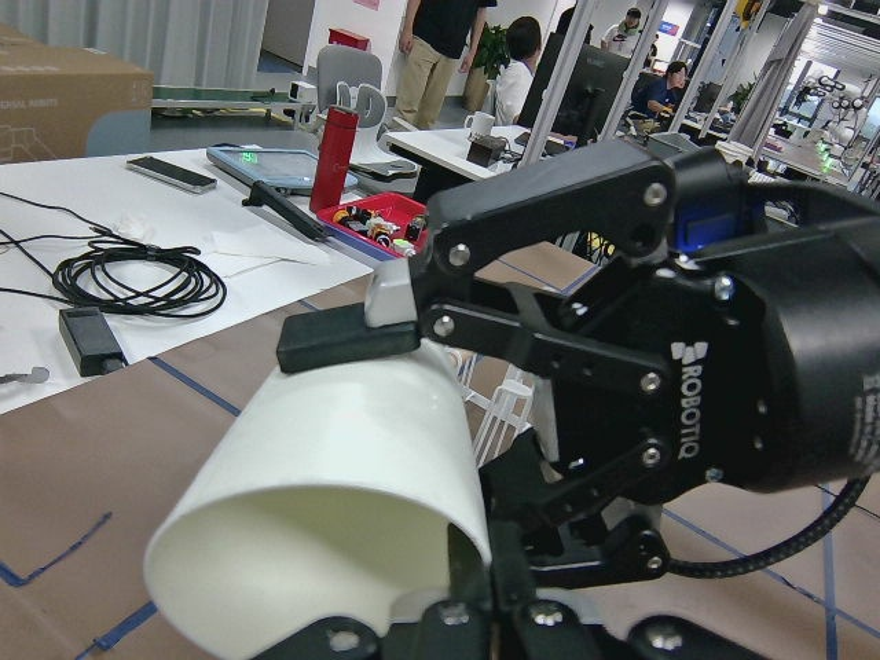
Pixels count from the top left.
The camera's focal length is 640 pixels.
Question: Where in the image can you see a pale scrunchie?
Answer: I don't see the pale scrunchie anywhere in the frame.

